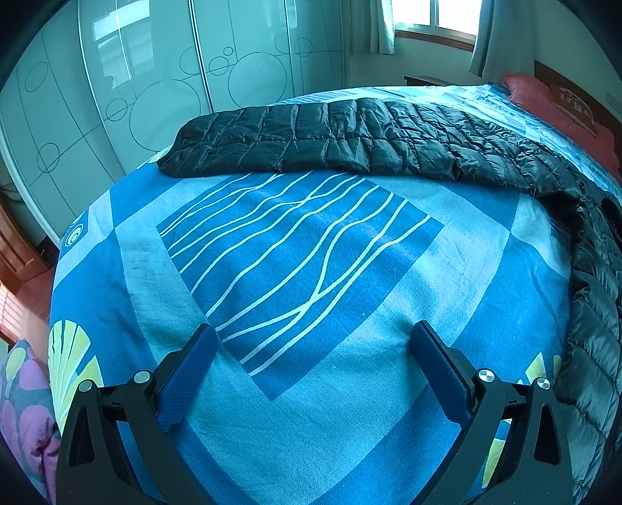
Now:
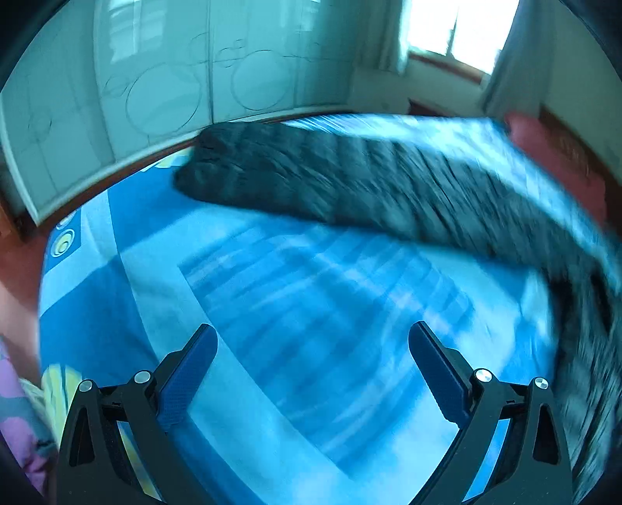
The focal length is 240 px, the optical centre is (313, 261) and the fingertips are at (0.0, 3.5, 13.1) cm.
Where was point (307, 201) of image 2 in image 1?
[263, 158]
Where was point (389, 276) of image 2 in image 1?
[342, 207]
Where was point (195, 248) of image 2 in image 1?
[170, 212]
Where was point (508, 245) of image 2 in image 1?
[481, 166]
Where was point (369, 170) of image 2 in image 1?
[326, 124]
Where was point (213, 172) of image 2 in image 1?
[189, 154]
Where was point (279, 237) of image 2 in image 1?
[240, 190]
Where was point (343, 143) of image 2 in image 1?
[303, 109]
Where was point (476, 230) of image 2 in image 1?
[439, 155]
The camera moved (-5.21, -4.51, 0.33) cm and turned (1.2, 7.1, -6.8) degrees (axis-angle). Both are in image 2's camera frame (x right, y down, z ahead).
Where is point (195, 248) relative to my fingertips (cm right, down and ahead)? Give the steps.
Match in image 1: (170, 212)
Lens distortion: too large to triangulate
Estimated depth: about 15.3 cm
Right of the camera: about -8.3 cm
Down from the camera: about -0.9 cm
From the fingertips = (right, down, depth) - fingertips = (-8.3, -0.9, 15.3) - (0.0, 3.5, 13.1) = (-8.3, -4.4, 2.2) cm
If I closed now, would that point be between the fingertips? no
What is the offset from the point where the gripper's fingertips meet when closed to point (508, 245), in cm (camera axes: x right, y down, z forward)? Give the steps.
Match in image 1: (481, 166)
Lens distortion: too large to triangulate
Estimated depth: about 17.8 cm
Right of the camera: about 19.2 cm
Down from the camera: about -1.6 cm
From the fingertips = (right, down, depth) - fingertips = (19.2, -1.6, 17.8) - (0.0, 3.5, 13.1) = (19.2, -5.1, 4.7) cm
If I closed now, would that point be between the fingertips? no
